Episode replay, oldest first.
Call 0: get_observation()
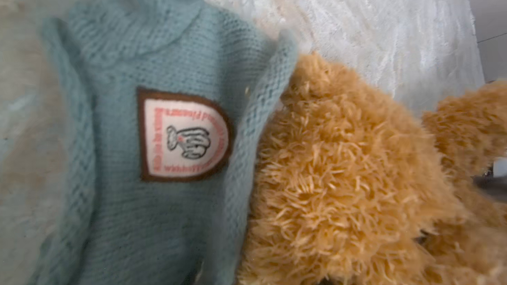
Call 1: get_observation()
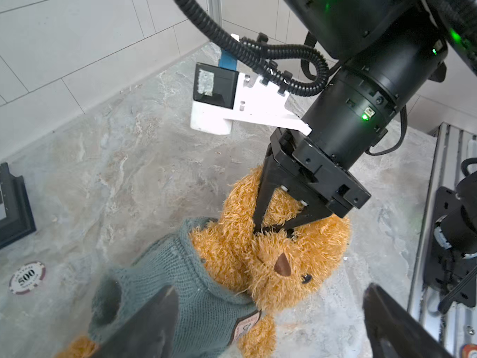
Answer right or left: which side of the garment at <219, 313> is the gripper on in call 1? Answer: right
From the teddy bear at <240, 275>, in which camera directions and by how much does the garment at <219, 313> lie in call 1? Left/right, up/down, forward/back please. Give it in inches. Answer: left: 0.6, down: 0.8, back: 0.8
